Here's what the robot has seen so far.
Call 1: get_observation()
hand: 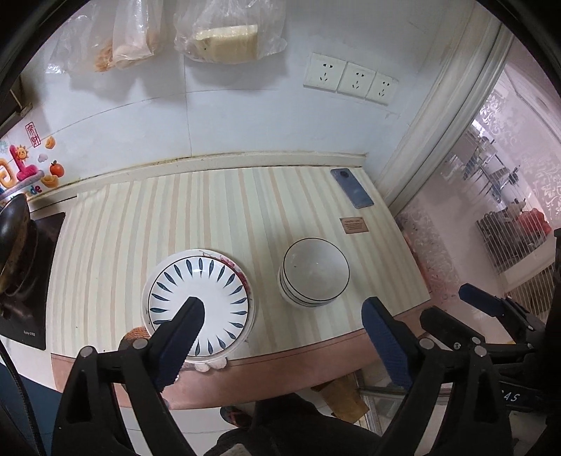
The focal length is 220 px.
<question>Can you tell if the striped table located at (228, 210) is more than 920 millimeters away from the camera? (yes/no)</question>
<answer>No</answer>
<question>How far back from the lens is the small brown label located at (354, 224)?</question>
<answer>Around 541 millimeters</answer>
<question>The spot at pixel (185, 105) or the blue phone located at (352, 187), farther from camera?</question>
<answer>The blue phone located at (352, 187)</answer>
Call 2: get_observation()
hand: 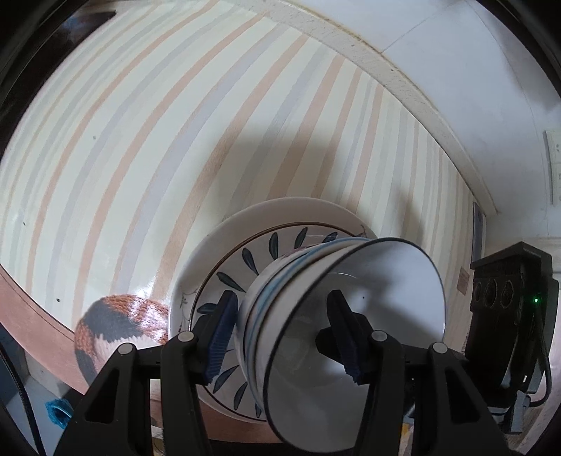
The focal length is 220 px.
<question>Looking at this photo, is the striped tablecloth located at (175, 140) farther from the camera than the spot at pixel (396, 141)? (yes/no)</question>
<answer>No</answer>
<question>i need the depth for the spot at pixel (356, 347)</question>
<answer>Around 72 millimeters</answer>
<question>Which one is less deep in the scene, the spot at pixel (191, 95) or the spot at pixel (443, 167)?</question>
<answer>The spot at pixel (191, 95)</answer>
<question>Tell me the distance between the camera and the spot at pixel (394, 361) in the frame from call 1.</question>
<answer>Around 70 millimeters</answer>
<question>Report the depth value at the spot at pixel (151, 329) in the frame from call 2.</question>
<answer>Around 148 millimeters</answer>
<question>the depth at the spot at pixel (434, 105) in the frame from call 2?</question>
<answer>Around 252 millimeters</answer>
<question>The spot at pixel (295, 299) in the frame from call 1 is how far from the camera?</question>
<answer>Around 350 millimeters</answer>
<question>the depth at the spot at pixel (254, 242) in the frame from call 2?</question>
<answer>Around 152 millimeters</answer>
